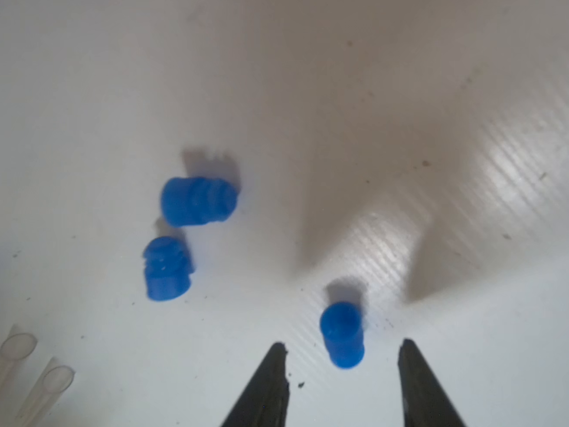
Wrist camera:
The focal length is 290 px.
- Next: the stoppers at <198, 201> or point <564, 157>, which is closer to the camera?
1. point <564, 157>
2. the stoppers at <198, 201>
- 1.
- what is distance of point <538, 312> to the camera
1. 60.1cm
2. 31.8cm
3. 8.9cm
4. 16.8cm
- 3.
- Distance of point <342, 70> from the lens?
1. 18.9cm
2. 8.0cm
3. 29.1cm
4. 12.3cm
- 2.
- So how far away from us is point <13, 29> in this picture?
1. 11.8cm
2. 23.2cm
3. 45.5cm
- 1.
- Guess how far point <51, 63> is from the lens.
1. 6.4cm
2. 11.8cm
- 2.
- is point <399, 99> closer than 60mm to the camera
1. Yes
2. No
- 2.
